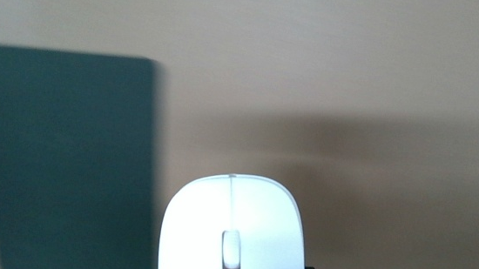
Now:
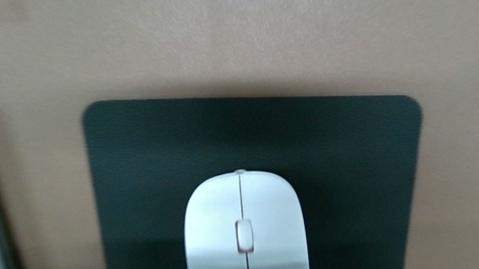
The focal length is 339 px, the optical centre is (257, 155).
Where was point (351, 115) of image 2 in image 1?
[119, 69]
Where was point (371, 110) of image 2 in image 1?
[131, 67]
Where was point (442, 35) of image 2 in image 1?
[171, 22]
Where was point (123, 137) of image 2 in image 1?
out of view
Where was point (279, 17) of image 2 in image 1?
[75, 4]
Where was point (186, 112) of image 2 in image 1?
[26, 57]
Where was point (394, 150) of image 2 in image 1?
[147, 95]
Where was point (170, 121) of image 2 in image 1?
[17, 61]
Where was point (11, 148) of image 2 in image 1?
out of view
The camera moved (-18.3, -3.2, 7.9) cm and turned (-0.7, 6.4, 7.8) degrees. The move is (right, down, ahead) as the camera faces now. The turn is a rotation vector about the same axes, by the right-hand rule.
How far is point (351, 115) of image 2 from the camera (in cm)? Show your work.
In image 1: (119, 69)
Lens distortion: small
Corrected for the turn = (119, 69) rotated by (0.7, -6.4, -7.8) degrees = (61, 83)
Disparity in x = 61 - 351 = -290 px
Pixels from centre = 61 - 257 = -196 px
Depth = (focal length * move right - pixels from centre * move ahead) / disparity = (339 * (-18.3) - (-196) * 7.9) / (-290) = (-6203.7 - (-1548.4)) / (-290) = -4655.3 / (-290) = 16.1 cm
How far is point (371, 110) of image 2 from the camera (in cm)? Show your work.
In image 1: (131, 67)
Lens distortion: small
Corrected for the turn = (131, 67) rotated by (0.7, -6.4, -7.8) degrees = (74, 79)
Disparity in x = 74 - 371 = -297 px
Pixels from centre = 74 - 257 = -183 px
Depth = (focal length * move right - pixels from centre * move ahead) / disparity = (339 * (-18.3) - (-183) * 7.9) / (-297) = (-6203.7 - (-1445.7)) / (-297) = -4758 / (-297) = 16.0 cm
